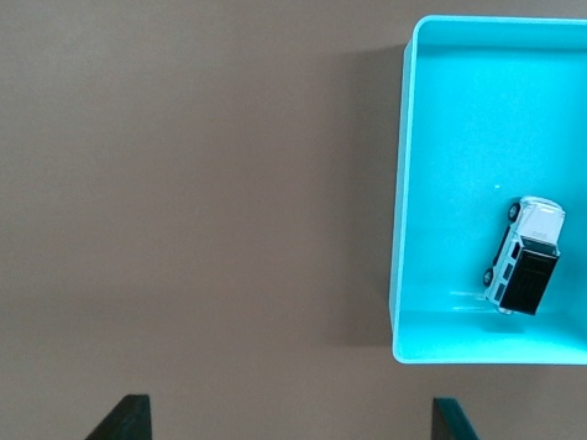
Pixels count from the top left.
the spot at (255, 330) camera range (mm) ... 580
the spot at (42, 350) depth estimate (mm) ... 601
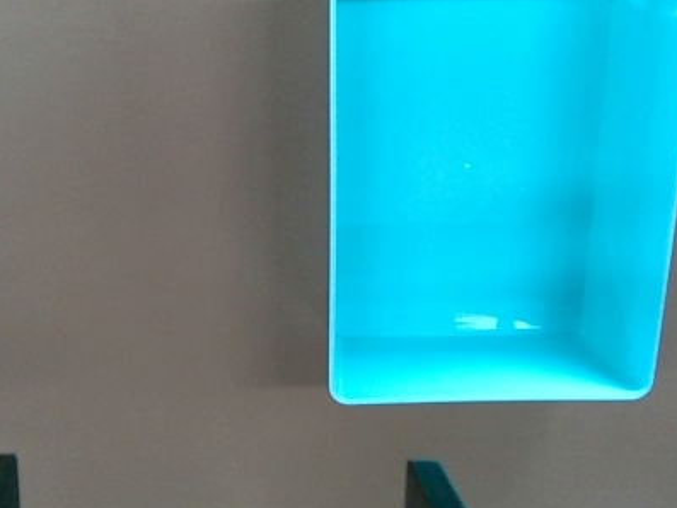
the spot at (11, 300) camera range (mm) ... 563
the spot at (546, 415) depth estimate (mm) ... 643
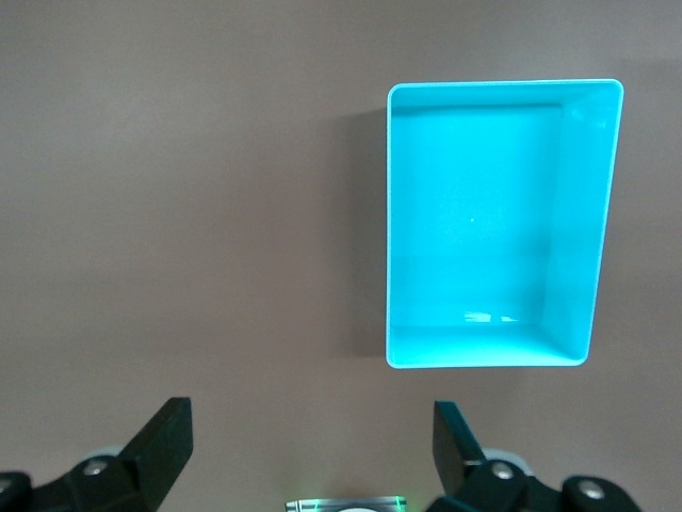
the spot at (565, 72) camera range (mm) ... 510
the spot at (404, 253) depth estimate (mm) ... 568
